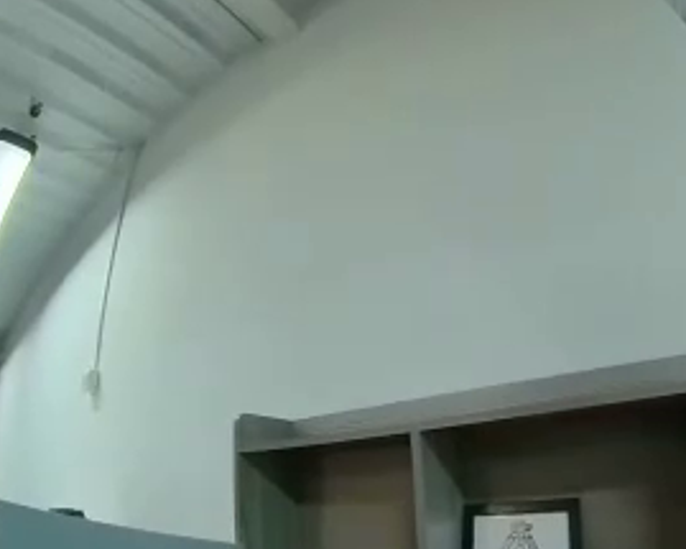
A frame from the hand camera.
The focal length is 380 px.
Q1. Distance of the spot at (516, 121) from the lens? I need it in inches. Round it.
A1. 26 in

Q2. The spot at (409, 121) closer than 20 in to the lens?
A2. No

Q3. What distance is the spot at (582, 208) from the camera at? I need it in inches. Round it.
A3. 20 in

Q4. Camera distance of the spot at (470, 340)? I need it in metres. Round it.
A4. 0.53 m

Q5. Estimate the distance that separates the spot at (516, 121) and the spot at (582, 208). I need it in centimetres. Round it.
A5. 22 cm

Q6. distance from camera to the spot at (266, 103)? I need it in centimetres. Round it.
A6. 123 cm

